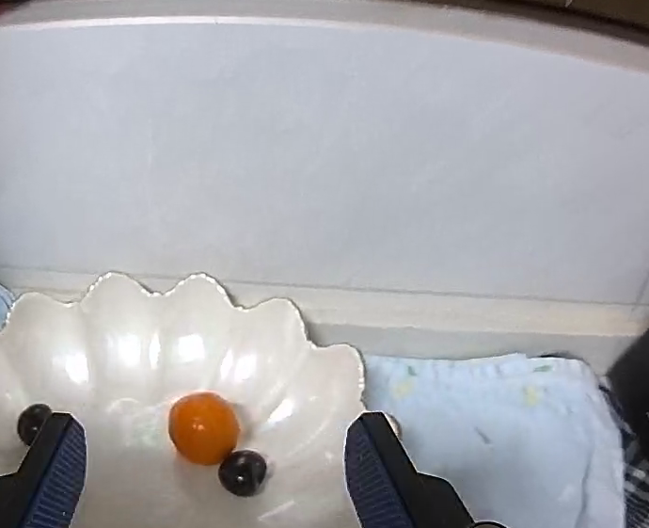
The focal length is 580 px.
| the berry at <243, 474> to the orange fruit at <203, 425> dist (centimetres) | 4 |
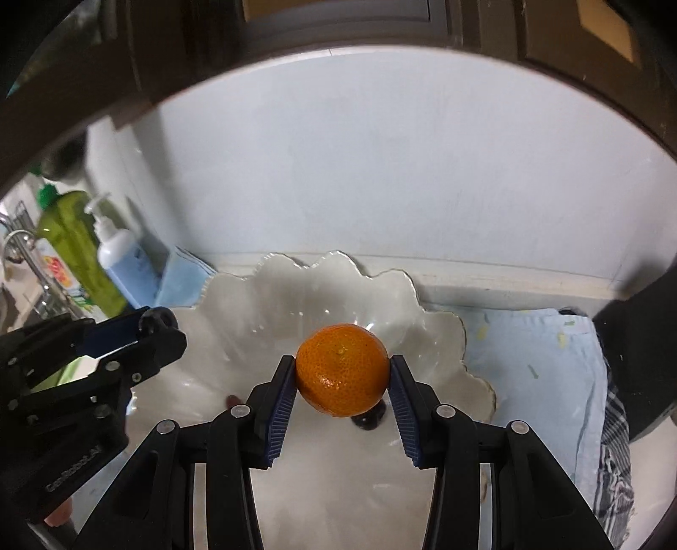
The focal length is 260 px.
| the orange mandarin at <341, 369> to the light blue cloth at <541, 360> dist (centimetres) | 22 |
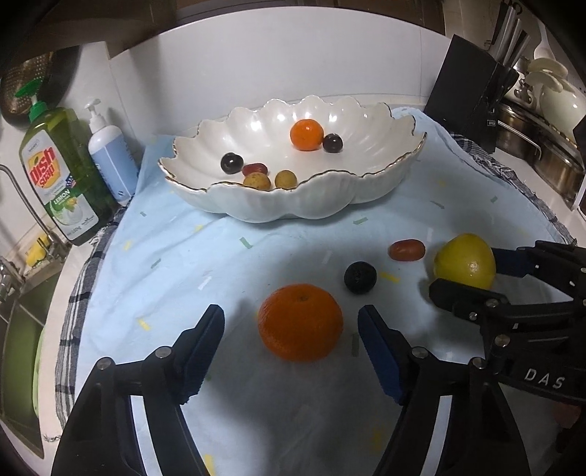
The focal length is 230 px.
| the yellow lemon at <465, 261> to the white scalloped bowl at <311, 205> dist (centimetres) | 11 |
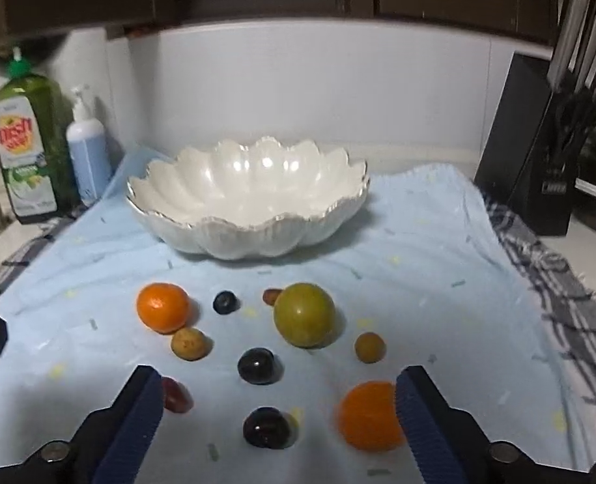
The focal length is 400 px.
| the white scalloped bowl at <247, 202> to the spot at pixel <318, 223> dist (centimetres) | 19 |
